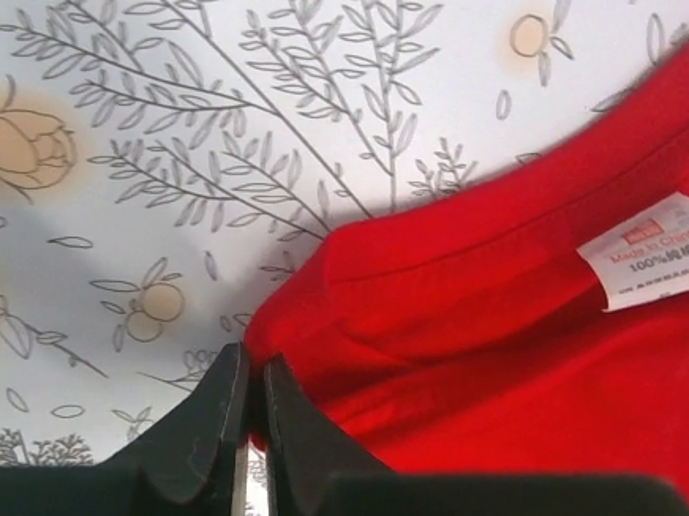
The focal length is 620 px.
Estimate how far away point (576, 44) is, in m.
0.13
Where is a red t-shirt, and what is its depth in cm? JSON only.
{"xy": [448, 329], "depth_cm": 15.2}
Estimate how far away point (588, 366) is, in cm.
16.0
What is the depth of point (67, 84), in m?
0.12
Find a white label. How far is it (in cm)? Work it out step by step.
Position in the image: (669, 251)
Edges: (638, 215), (675, 293)
Apparent span = sqrt((675 - 638)**2 + (293 - 215)**2) = 86 px
Physical span ~ 2.0 cm
Depth = focal length * physical span / apparent span = 620 * 2.0 / 86 = 14.4 cm
